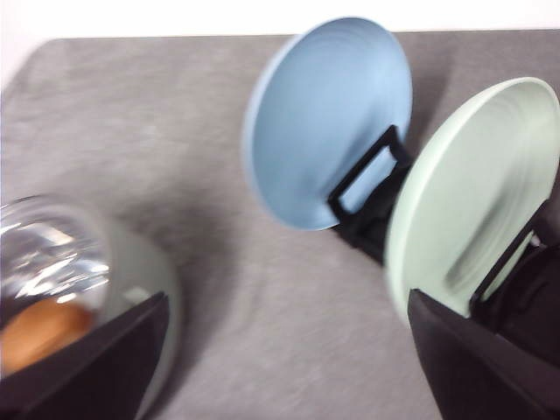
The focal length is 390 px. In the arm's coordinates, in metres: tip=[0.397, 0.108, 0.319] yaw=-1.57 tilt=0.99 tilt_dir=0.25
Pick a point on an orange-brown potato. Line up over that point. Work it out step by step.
Orange-brown potato: pixel (38, 332)
Where the gripper would land: (399, 410)
Offset right in the picture: about -0.316 m
Offset up in the picture: about 0.062 m
Picture right, in the arm's axes = (cos(yaw), sin(yaw)) = (cos(-1.57), sin(-1.57)) = (0.001, -1.000)
Picture up, in the arm's axes = (-sin(yaw), cos(yaw)) = (1.000, 0.001)
Move = offset right * picture right + offset up * picture up = -0.316 * (0.001, -1.000) + 0.062 * (1.000, 0.001) = (0.062, 0.316) m
New position = tip + move = (0.397, 0.108) + (0.062, 0.316) = (0.459, 0.424) m
Distance to move = sqrt(0.062^2 + 0.316^2) = 0.322 m
Already lined up (within 0.02 m)? 0.322 >= 0.02, so no
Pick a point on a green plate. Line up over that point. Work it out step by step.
Green plate: pixel (472, 201)
Where the gripper would land: (399, 410)
Offset right in the picture: about 0.090 m
Offset up in the picture: about 0.141 m
Picture right, in the arm's axes = (cos(yaw), sin(yaw)) = (cos(-1.57), sin(-1.57)) = (0.001, -1.000)
Picture up, in the arm's axes = (-sin(yaw), cos(yaw)) = (1.000, 0.001)
Move = offset right * picture right + offset up * picture up = 0.090 * (0.001, -1.000) + 0.141 * (1.000, 0.001) = (0.141, -0.090) m
New position = tip + move = (0.397, 0.108) + (0.141, -0.090) = (0.538, 0.018) m
Distance to move = sqrt(0.141^2 + (-0.090)^2) = 0.167 m
Already lined up (within 0.02 m)? 0.167 >= 0.02, so no
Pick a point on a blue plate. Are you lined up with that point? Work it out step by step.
Blue plate: pixel (329, 122)
Where the gripper would land: (399, 410)
Offset right in the picture: about -0.019 m
Offset up in the picture: about 0.245 m
Picture right, in the arm's axes = (cos(yaw), sin(yaw)) = (cos(-1.57), sin(-1.57)) = (0.001, -1.000)
Picture up, in the arm's axes = (-sin(yaw), cos(yaw)) = (1.000, 0.001)
Move = offset right * picture right + offset up * picture up = -0.019 * (0.001, -1.000) + 0.245 * (1.000, 0.001) = (0.245, 0.019) m
New position = tip + move = (0.397, 0.108) + (0.245, 0.019) = (0.642, 0.127) m
Distance to move = sqrt(0.245^2 + 0.019^2) = 0.246 m
Lined up (within 0.02 m)? 0.246 >= 0.02, so no
